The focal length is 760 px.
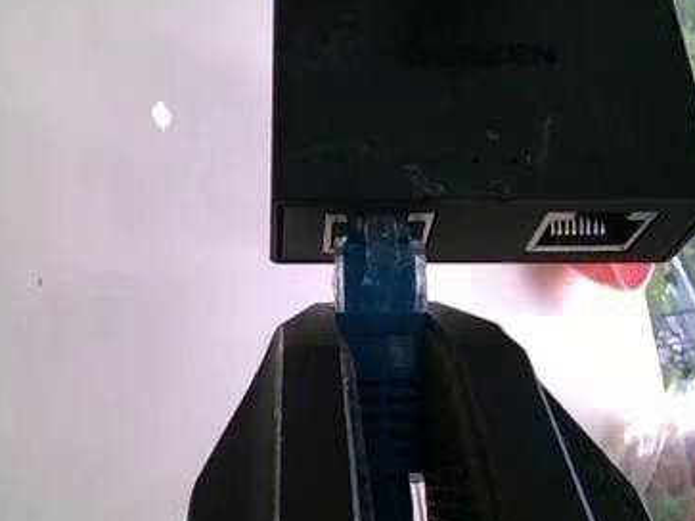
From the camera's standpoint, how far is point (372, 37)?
0.330 feet

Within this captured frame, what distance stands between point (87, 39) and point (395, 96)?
116mm

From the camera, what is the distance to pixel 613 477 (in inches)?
2.74

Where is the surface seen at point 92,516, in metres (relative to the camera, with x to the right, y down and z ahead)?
(-0.052, 0.053, 0.148)

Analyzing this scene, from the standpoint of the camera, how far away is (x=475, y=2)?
104 millimetres

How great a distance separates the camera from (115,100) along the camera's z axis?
0.609 feet

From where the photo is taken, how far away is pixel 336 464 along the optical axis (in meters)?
0.066

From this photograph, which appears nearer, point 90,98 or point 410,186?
point 410,186

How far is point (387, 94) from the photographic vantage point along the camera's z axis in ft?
0.319

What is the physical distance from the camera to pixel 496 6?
104 mm

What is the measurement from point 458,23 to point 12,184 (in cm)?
9.8

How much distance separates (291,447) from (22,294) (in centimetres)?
10.1

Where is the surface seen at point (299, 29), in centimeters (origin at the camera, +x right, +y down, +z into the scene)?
(-0.7, -3.1, 10.2)

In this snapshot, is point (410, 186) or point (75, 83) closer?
point (410, 186)

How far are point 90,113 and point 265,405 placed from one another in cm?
12.5

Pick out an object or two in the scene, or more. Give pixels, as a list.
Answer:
- blue Ethernet cable (381, 276)

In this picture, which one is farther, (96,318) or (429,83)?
(96,318)

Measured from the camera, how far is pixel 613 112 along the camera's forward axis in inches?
3.93
